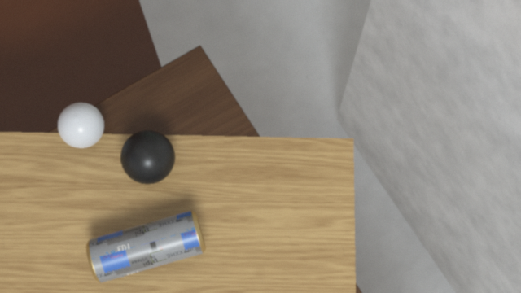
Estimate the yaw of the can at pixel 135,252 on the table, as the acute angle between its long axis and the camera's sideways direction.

16°

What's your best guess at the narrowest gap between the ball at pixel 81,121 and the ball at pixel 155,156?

34 mm

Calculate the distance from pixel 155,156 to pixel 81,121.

104 mm

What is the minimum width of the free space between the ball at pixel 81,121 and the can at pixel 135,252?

115 mm

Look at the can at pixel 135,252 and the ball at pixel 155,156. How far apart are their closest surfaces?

45 mm

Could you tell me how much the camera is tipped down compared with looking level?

74°

